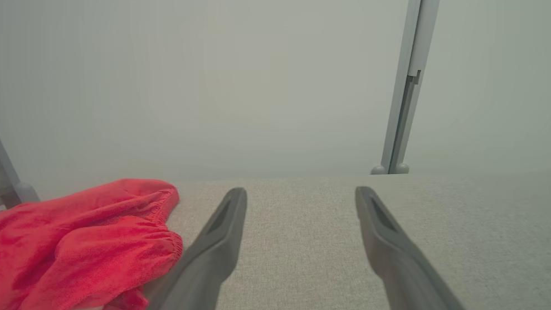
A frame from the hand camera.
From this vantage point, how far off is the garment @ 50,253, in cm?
22.6 cm
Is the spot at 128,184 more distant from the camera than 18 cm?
Yes
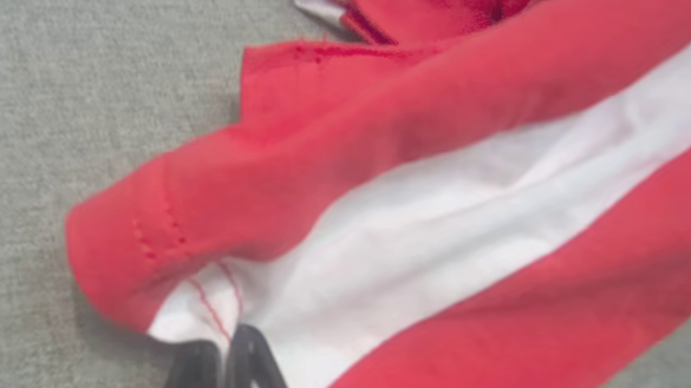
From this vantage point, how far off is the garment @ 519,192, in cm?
12.3 cm
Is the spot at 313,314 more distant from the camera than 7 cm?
Yes
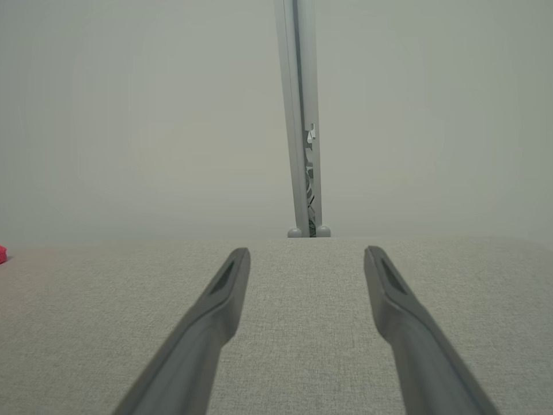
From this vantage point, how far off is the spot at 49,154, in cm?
78.0 cm
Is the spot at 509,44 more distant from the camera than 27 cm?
Yes
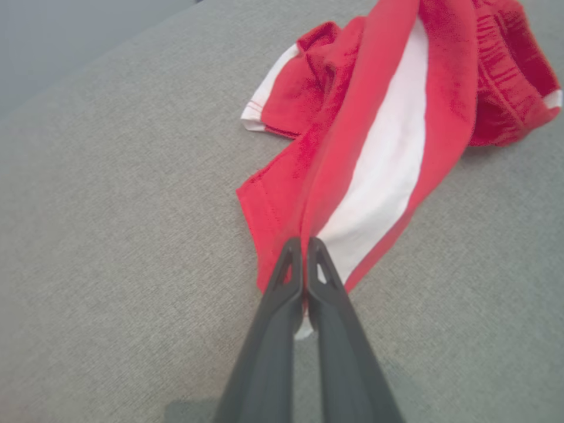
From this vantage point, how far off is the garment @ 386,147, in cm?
14.5 cm
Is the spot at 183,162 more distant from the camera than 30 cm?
No
